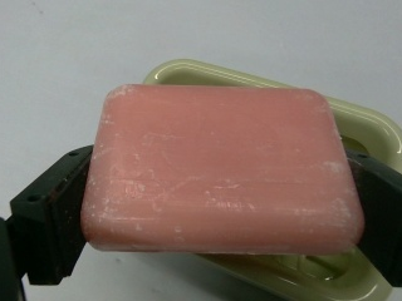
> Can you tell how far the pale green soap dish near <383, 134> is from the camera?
4.6 inches
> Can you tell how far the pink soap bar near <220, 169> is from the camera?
2.8 inches
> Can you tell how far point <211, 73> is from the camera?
5.3 inches
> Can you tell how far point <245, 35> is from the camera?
7.3 inches
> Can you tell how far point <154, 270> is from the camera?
5.1 inches
